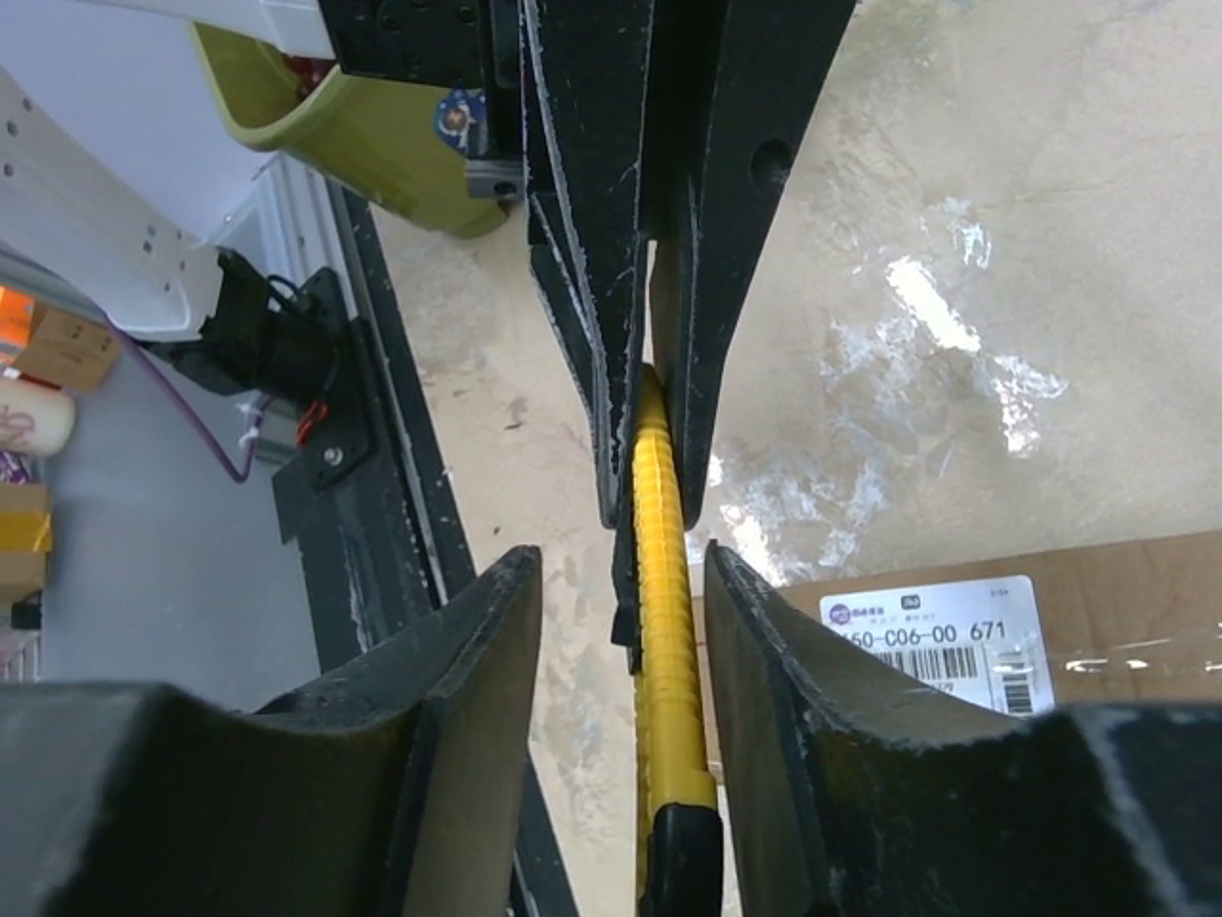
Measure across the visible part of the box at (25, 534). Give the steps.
Physical span ≈ 11.8 cm
Opposite edges: (25, 484), (25, 597)
Apparent span = 597 - 484 = 113 px
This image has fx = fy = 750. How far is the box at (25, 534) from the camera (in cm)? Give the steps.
Depth = focal length × physical span / apparent span = 750 × 11.8 / 113 = 78.3 cm
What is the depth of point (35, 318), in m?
0.767
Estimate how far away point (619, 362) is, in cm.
15.2
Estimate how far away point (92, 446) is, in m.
0.810
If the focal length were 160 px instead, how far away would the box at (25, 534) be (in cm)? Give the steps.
Depth = focal length × physical span / apparent span = 160 × 11.8 / 113 = 16.7 cm
